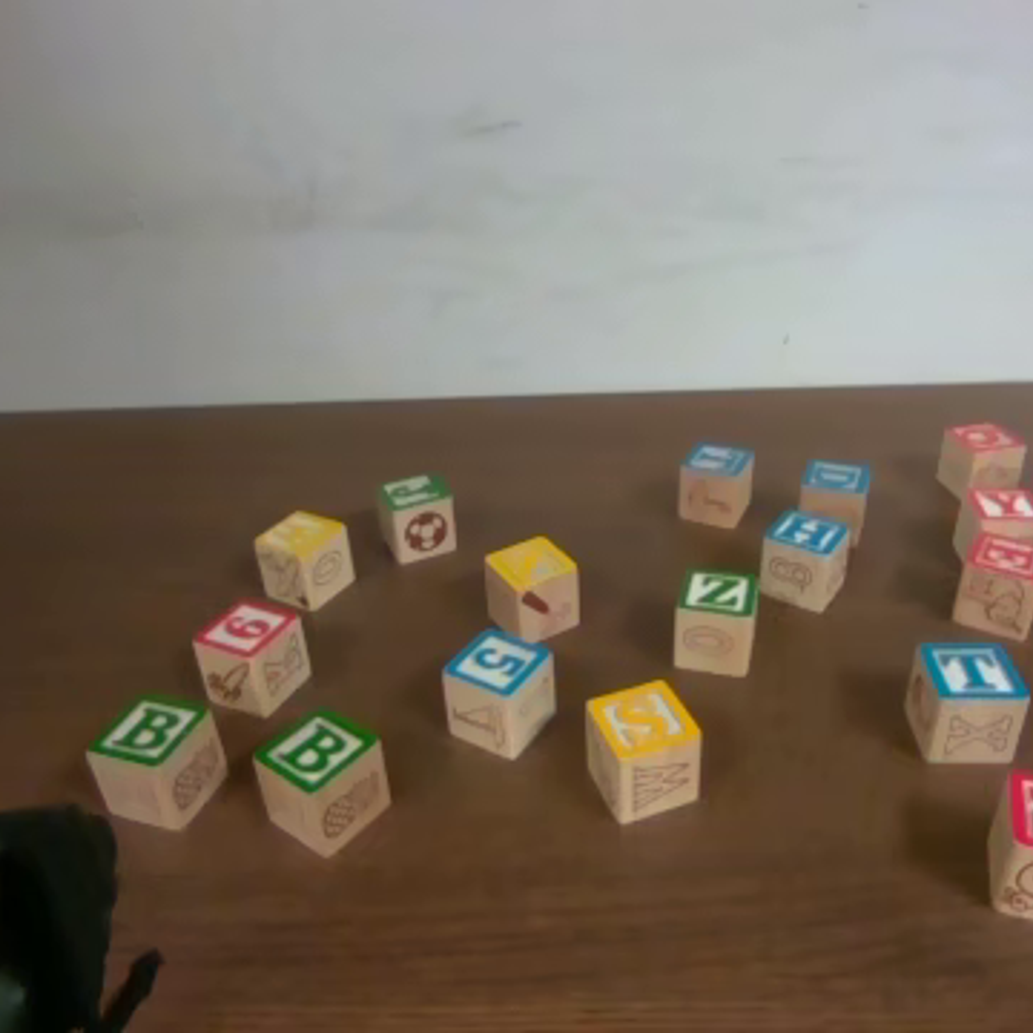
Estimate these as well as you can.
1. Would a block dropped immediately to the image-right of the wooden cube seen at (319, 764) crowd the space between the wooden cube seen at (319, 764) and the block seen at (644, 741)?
yes
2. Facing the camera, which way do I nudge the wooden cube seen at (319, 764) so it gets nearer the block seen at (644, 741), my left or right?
left
